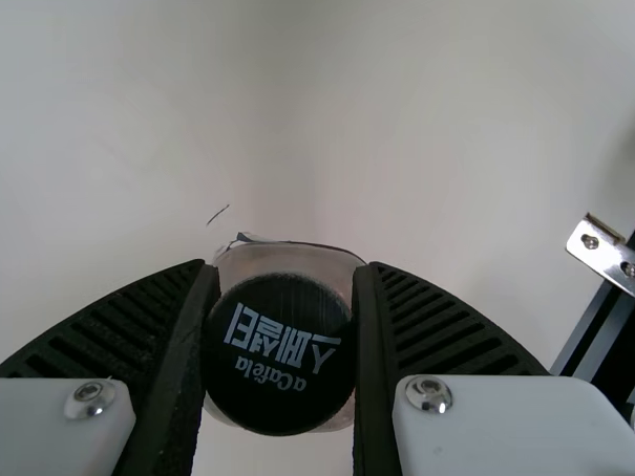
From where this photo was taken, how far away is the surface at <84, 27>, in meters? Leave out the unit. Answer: 0.331
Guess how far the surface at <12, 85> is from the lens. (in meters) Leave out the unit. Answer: 0.320
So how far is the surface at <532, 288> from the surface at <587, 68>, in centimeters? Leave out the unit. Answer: 20.2
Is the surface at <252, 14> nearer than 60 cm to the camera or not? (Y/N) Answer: Y
